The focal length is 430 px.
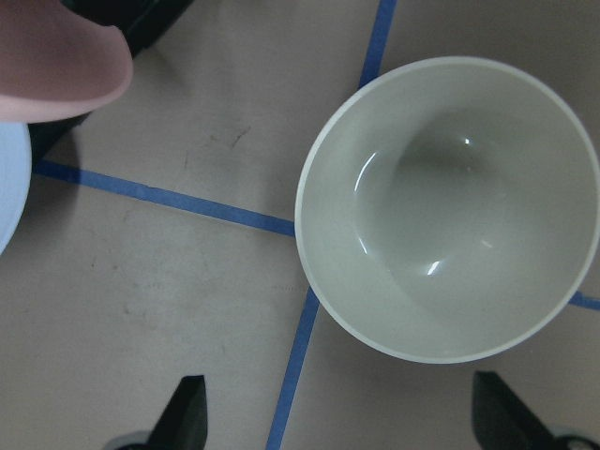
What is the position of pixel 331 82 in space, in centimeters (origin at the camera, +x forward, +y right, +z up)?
(26.7, 1.8, 8.8)

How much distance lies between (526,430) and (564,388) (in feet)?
0.798

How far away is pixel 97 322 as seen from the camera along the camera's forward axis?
29.4cm

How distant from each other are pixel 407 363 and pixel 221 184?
0.176 m

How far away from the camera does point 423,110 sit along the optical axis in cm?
24.3

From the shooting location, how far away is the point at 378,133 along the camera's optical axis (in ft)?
0.822

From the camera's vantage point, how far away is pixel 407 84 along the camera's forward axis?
0.684ft

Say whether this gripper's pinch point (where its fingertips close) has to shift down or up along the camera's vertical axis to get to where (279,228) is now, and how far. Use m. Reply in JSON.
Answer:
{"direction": "up", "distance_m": 0.056}

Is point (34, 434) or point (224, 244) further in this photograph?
point (34, 434)

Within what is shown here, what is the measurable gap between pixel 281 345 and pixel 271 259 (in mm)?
61

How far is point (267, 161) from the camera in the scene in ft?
0.903

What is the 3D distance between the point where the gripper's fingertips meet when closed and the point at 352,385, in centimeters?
15.6

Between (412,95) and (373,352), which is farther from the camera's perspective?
(373,352)

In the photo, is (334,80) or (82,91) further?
(334,80)

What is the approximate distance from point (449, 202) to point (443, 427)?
16.3 centimetres

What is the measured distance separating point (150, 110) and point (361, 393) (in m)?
0.236

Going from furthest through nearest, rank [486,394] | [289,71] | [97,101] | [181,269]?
[181,269] → [289,71] → [97,101] → [486,394]

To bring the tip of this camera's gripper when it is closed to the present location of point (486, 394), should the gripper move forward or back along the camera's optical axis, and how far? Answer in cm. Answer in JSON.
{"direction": "back", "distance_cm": 2.7}

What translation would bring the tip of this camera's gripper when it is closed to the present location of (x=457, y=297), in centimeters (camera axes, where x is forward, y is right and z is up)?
(10.2, 8.1, 1.5)

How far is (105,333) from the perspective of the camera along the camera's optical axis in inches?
11.62

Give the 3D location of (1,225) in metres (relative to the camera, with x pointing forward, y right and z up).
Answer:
(0.234, -0.162, 0.001)

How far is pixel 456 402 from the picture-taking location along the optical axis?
308mm

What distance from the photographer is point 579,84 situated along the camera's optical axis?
0.880ft

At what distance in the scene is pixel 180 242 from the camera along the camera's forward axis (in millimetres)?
284

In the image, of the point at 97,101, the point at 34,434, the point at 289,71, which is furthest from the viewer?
the point at 34,434

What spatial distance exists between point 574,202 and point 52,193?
1.000 feet

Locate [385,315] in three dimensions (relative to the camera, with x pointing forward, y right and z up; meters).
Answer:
(0.249, 0.048, -0.051)
